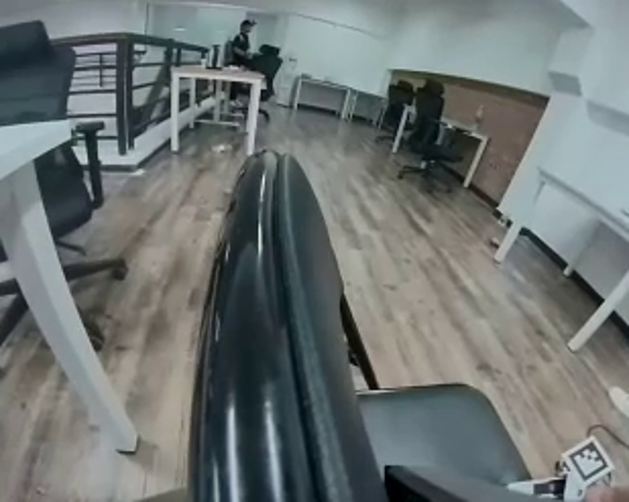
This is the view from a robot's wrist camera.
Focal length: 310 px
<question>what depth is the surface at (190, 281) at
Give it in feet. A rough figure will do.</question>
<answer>4</answer>
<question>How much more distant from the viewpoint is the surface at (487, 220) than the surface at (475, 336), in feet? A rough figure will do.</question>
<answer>5</answer>
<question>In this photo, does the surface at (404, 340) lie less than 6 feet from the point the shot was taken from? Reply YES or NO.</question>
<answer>YES</answer>
